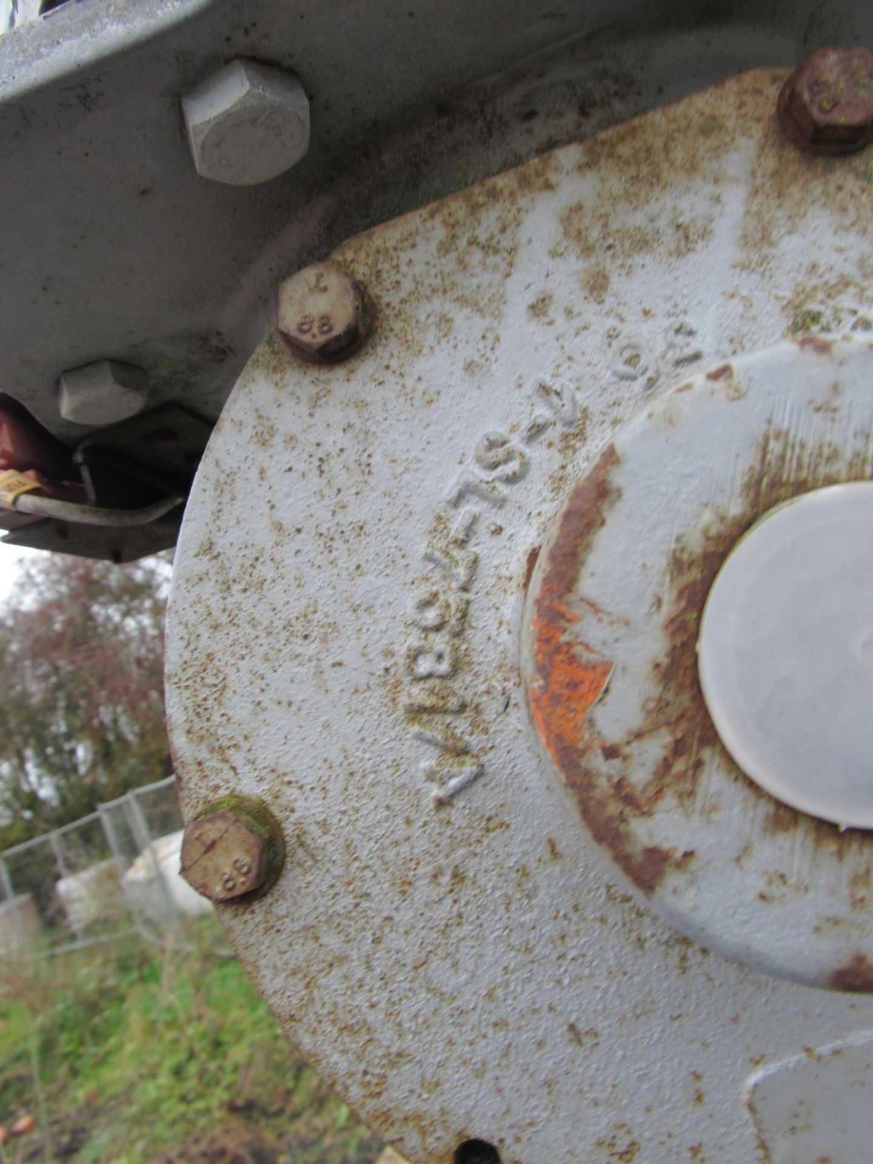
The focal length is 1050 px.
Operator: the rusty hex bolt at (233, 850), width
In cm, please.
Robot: I'd put it at 2.0 centimeters.
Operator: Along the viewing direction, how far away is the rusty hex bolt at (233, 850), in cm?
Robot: It's about 20.7 centimeters away.
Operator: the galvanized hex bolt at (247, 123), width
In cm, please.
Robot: About 2.3 centimeters.
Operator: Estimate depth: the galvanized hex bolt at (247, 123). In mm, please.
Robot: About 185 millimeters.
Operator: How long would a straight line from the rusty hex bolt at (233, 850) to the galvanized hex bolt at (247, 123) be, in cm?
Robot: Roughly 13.5 centimeters.
